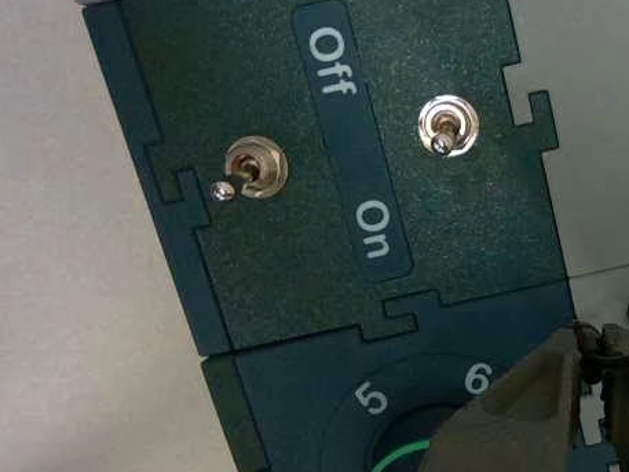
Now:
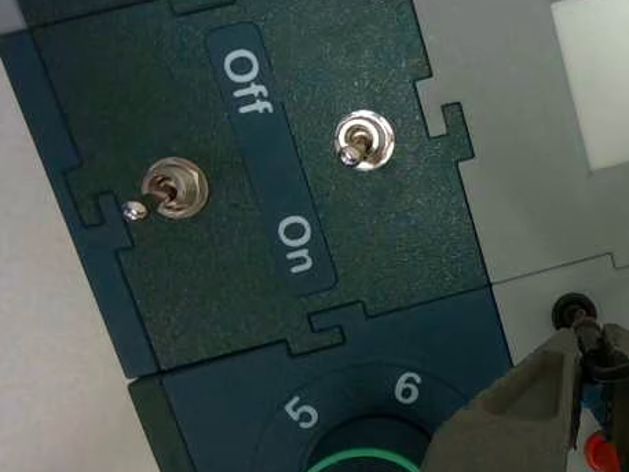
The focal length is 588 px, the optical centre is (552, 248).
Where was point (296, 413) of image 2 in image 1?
[366, 399]
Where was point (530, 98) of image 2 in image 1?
[619, 89]
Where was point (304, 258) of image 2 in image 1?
[381, 243]
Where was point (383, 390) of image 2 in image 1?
[453, 379]
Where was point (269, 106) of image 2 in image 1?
[353, 87]
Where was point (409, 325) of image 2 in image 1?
[483, 316]
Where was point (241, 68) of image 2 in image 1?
[326, 46]
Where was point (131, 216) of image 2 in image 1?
[219, 196]
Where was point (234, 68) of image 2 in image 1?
[319, 46]
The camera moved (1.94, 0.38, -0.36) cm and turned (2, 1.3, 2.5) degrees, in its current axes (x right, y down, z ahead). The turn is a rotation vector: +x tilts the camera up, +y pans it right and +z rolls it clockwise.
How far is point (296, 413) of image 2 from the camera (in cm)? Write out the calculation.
Same point in image 1: (366, 399)
Lens distortion: small
Without the rotation = (366, 399) rotated by (-2, -1.3, -2.5) degrees = (357, 431)
Shift in x = 357 - 296 = 61 px
Pixels from centre = 357 - 552 = -195 px
Depth = (focal length · move right - pixels from centre · move ahead) / shift = (588 · 1.94 - (-195) · (-0.36)) / 61 = (1140.72 - 70.2) / 61 = 1070.52 / 61 = 17.5 cm
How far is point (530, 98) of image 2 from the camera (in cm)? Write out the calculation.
Same point in image 1: (619, 89)
Lens distortion: small
Without the rotation = (619, 89) rotated by (-2, -1.3, -2.5) degrees = (599, 109)
Shift in x = 599 - 530 = 69 px
Pixels from centre = 599 - 552 = 47 px
Depth = (focal length · move right - pixels from centre · move ahead) / shift = (588 · 1.94 - 47 · (-0.36)) / 69 = (1140.72 - (-16.92)) / 69 = 1157.64 / 69 = 16.8 cm
